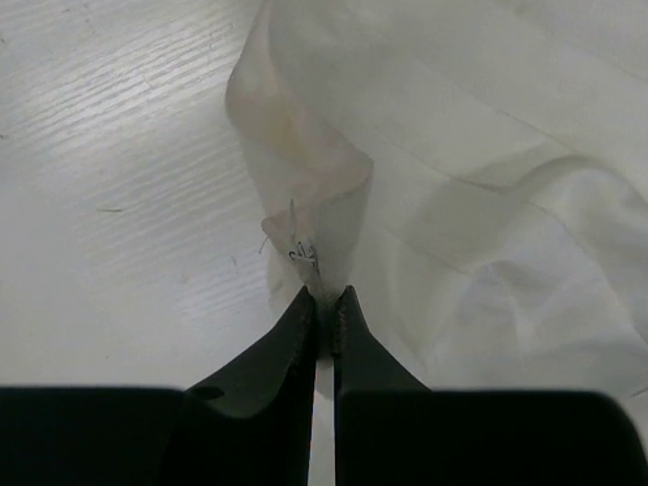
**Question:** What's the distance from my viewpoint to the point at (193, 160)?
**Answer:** 0.26 m.

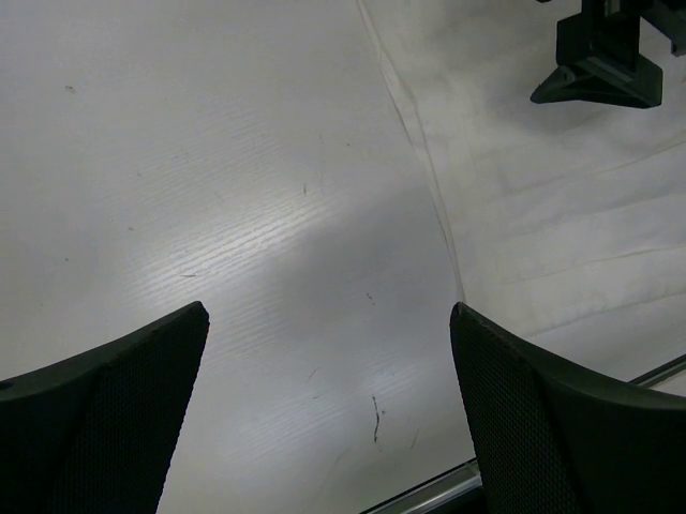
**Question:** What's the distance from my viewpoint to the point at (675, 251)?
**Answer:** 0.37 m.

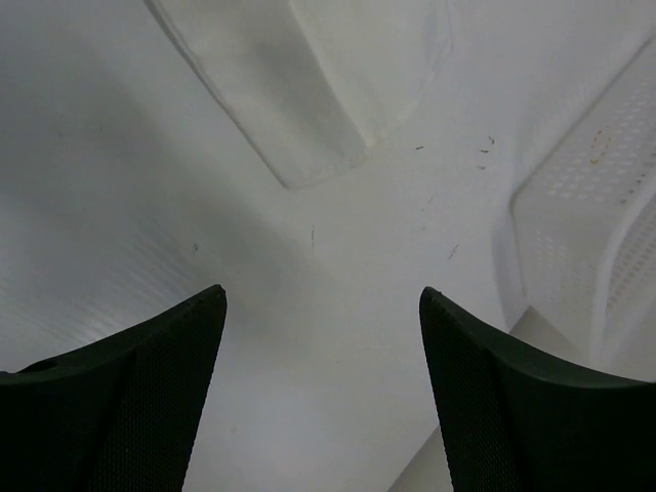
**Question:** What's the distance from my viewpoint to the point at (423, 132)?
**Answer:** 0.27 m.

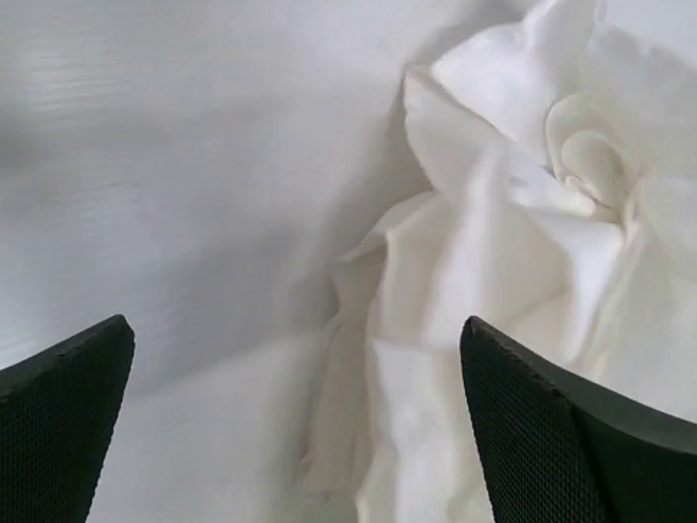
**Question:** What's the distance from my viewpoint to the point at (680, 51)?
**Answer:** 0.34 m.

